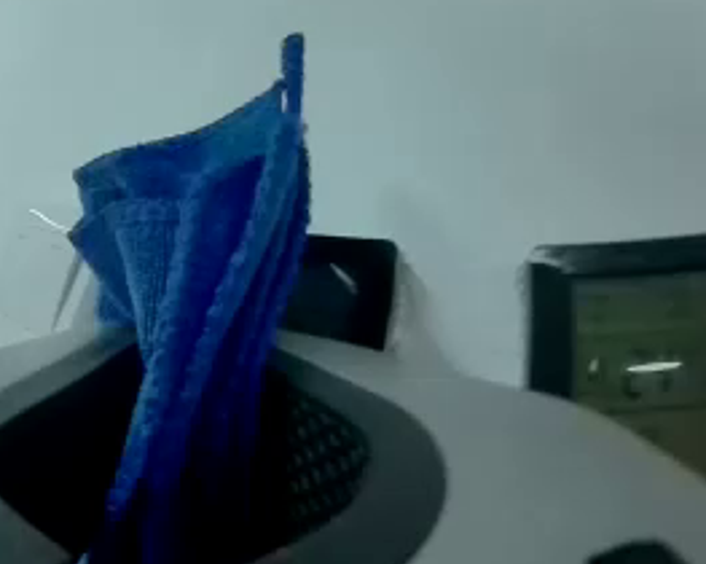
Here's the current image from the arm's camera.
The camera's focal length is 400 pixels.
- Range to the spot at column 546, row 358? Roughly is fine.
- 103 millimetres
- Is the spot at column 422, row 141 at less than 98 millimetres from the camera? (yes/no)
- No
- How far does the camera sit from the spot at column 438, row 100? Roughly is fine.
- 139 millimetres
- Next, the distance between the spot at column 460, row 361 and the spot at column 438, row 100. Roughly is fine.
- 85 millimetres
- What distance separates the spot at column 326, row 146 from the camera? Roughly is fine.
- 146 millimetres
- How far is the spot at column 363, row 194 from where the picture was taken? Roughly is fine.
- 137 millimetres
